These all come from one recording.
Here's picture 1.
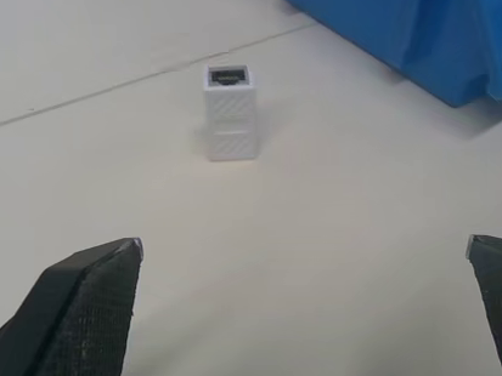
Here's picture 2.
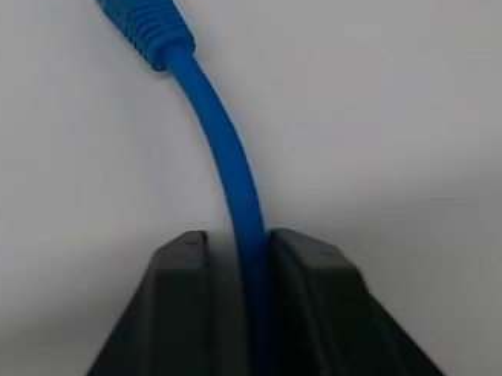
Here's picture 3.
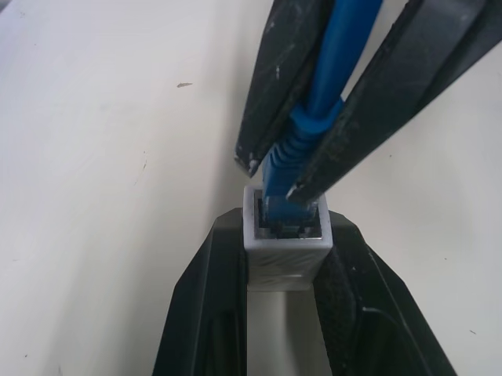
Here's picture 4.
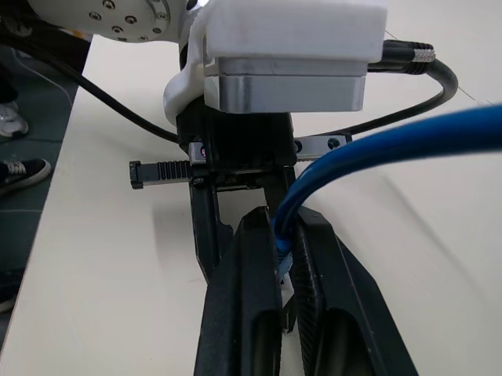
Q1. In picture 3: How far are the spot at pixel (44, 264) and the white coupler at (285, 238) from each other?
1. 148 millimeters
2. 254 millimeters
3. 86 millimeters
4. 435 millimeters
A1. 3

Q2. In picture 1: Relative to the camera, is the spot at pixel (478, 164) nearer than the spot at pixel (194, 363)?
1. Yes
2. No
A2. 2

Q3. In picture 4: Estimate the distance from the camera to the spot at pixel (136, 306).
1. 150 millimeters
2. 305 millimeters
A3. 1

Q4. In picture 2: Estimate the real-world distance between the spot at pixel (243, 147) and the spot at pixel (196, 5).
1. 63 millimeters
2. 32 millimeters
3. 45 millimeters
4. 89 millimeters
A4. 2

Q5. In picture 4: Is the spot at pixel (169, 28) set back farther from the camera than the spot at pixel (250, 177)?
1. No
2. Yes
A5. 2

